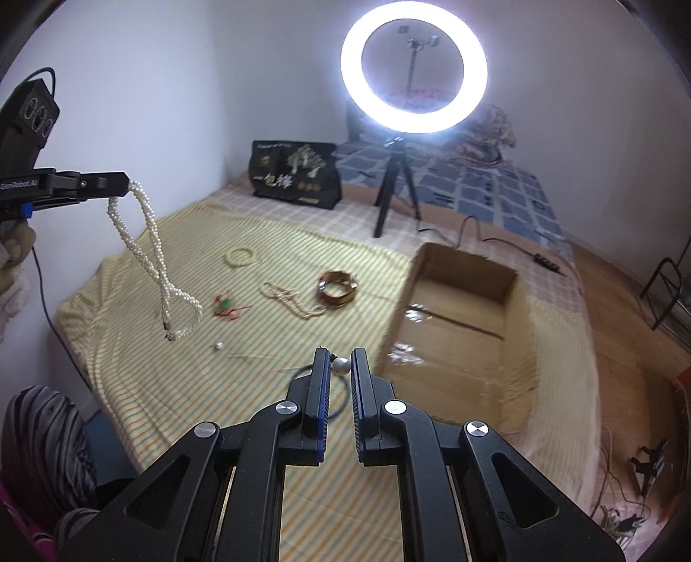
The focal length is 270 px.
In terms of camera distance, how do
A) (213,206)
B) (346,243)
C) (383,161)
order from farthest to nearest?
(383,161)
(213,206)
(346,243)

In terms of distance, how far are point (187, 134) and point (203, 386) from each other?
0.606 metres

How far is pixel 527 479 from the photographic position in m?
0.040

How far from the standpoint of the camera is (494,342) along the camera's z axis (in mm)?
322

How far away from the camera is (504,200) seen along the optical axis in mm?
768

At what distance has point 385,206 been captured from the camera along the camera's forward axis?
50.5 centimetres

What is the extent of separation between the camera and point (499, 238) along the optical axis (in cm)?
53.4

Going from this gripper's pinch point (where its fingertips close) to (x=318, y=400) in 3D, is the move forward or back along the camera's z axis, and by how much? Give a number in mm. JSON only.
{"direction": "back", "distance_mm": 48}

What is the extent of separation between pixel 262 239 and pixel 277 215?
97 millimetres

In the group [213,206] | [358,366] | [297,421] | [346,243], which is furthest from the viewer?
[213,206]

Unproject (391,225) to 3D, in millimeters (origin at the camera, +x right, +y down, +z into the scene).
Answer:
(109, -131, 545)

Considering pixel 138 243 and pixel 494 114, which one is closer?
pixel 138 243

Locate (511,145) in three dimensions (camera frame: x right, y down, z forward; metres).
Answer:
(0.745, -0.617, 0.853)

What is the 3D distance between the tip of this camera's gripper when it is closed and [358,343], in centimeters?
20.4

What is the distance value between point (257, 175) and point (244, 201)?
0.239ft

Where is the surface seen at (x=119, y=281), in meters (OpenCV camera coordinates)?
(-0.441, -0.013, 0.398)

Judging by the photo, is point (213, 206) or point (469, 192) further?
point (469, 192)

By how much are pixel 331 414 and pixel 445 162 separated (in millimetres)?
1116

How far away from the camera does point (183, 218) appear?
551 mm

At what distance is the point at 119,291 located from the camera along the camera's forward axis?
379mm

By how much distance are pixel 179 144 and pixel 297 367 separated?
611 mm

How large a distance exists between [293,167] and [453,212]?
0.408 metres

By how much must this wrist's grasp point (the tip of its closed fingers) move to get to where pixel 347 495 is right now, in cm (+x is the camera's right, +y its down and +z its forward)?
(0.6, 16.2, 6.9)

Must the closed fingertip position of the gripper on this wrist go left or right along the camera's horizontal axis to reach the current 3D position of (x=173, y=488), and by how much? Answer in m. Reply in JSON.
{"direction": "left", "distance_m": 0.045}

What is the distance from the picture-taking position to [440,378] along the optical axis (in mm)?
286

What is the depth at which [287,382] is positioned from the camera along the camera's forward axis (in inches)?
11.37

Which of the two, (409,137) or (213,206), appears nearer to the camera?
(213,206)
